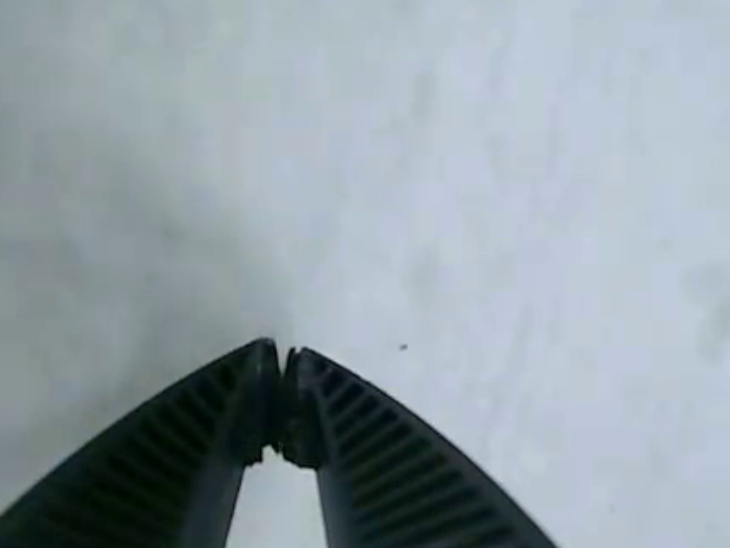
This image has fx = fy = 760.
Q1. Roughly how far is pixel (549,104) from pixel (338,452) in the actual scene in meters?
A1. 0.076

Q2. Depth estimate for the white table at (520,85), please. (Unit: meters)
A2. 0.138

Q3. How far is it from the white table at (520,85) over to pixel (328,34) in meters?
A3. 0.036

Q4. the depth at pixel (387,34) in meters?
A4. 0.131

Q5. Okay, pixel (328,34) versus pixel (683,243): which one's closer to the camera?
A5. pixel (328,34)

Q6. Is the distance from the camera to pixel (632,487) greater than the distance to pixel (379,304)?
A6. Yes

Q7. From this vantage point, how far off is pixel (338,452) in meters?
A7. 0.102

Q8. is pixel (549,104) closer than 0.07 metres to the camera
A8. No

